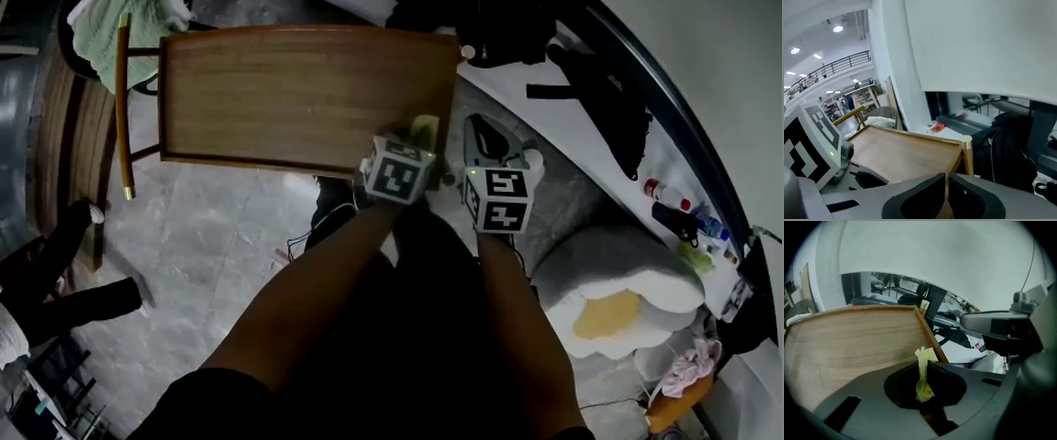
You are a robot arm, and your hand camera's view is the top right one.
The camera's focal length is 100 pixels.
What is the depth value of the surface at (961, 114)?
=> about 104.2 centimeters
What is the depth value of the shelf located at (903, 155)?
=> about 27.4 centimeters
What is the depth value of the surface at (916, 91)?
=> about 94.4 centimeters
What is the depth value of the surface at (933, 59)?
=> about 61.9 centimeters
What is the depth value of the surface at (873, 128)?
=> about 57.5 centimeters
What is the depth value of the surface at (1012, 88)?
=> about 23.7 centimeters
